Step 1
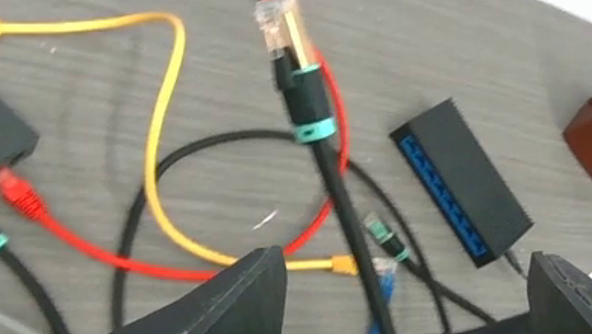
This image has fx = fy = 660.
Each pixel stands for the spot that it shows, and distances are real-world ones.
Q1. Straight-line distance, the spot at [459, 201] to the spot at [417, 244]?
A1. 2.1 inches

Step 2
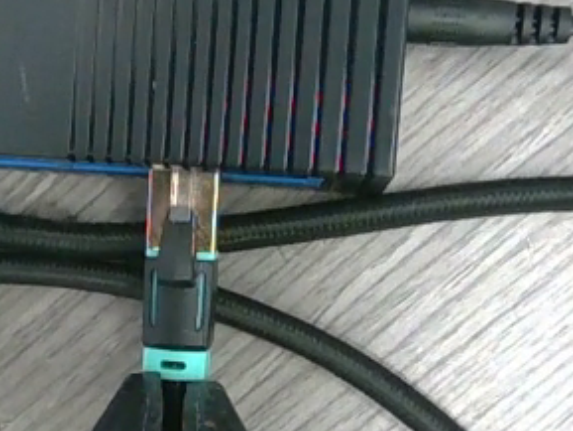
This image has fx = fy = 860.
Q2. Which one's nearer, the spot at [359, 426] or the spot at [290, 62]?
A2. The spot at [290, 62]

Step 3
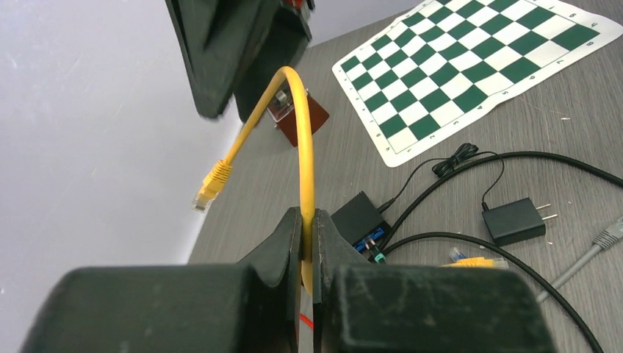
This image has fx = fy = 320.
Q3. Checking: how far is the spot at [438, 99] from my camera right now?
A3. 19.4 inches

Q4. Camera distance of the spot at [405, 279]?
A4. 1.3 inches

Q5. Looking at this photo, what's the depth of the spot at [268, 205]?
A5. 22.7 inches

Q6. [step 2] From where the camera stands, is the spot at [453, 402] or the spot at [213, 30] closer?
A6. The spot at [213, 30]

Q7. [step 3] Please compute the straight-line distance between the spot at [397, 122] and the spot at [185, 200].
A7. 17.5 inches

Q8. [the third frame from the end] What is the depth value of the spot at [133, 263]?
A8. 16.1 inches

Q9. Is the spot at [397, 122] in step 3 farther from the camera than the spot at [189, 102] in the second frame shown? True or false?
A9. True

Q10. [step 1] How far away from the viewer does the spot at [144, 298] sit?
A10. 16.5 inches

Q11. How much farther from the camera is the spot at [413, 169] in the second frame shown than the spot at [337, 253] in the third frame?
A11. 2.7 inches

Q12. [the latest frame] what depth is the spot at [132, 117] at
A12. 23.1 inches

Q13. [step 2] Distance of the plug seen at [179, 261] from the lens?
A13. 5.5 inches

